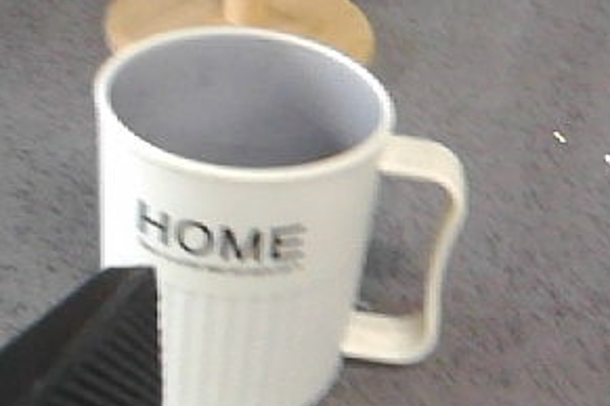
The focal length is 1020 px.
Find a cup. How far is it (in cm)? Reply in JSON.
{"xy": [248, 143], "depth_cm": 34.0}
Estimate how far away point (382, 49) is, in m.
0.531
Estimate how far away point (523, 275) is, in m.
0.393
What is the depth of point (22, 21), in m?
0.495
